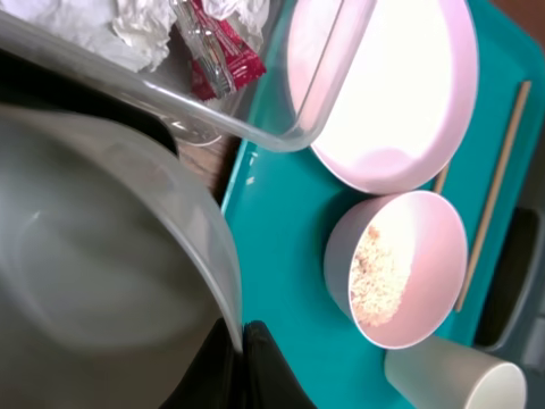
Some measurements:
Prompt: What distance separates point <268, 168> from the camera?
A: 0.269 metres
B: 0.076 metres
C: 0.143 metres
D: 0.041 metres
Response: A

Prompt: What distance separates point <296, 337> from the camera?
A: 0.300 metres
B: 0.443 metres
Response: A

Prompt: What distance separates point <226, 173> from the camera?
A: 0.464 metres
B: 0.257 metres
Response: B

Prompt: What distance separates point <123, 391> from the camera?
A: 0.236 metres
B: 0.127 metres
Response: B

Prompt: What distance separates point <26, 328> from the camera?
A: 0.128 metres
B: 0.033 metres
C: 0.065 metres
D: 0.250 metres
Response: A

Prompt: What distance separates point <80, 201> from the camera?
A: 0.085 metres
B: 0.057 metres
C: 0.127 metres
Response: C

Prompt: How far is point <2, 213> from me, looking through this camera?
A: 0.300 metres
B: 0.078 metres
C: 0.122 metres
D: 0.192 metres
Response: C

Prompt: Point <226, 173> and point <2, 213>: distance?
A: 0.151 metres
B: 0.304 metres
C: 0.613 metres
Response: A

